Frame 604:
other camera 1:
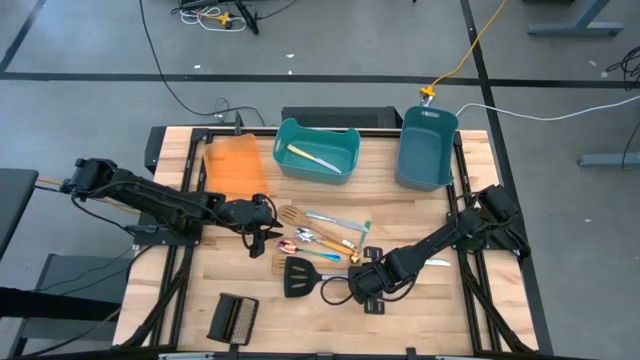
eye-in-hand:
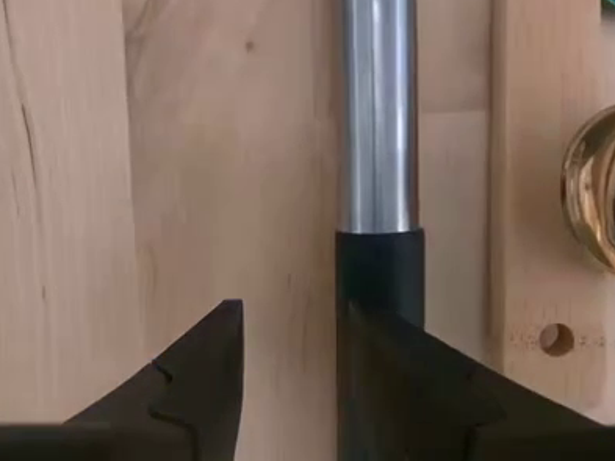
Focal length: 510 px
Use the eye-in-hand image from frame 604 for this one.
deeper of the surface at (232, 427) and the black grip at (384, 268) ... the black grip at (384, 268)
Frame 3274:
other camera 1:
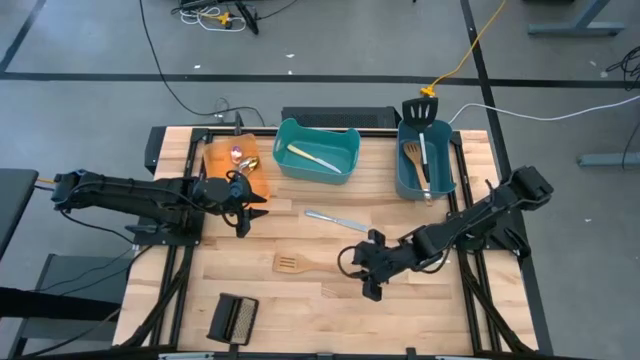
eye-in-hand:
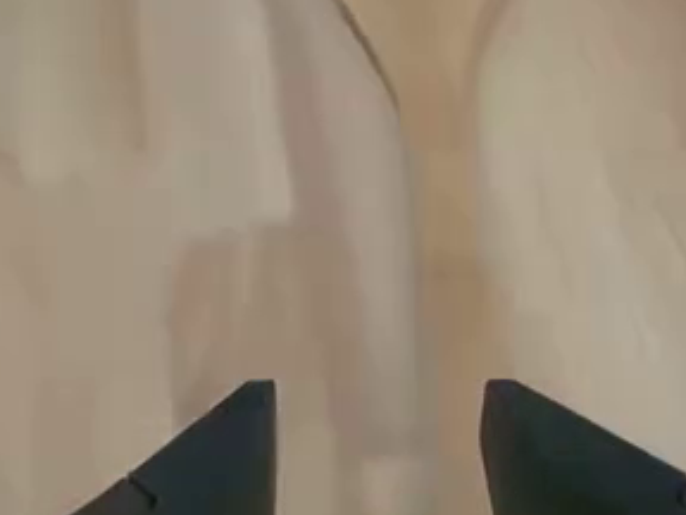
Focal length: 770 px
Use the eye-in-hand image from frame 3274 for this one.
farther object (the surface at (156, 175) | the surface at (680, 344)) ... the surface at (156, 175)
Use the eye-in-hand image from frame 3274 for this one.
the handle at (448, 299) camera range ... 22.6cm
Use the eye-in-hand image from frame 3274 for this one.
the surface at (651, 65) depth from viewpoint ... 24.3cm
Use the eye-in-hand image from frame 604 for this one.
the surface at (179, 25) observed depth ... 11.8cm
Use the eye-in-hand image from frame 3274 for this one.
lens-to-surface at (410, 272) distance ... 23.1cm
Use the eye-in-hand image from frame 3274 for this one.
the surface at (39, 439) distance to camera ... 22.9cm
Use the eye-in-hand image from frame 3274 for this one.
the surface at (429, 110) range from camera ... 24.9cm
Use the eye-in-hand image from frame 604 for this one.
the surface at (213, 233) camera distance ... 12.3cm
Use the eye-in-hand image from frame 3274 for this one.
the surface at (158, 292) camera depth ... 24.1cm
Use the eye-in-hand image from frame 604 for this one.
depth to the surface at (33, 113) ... 11.7cm
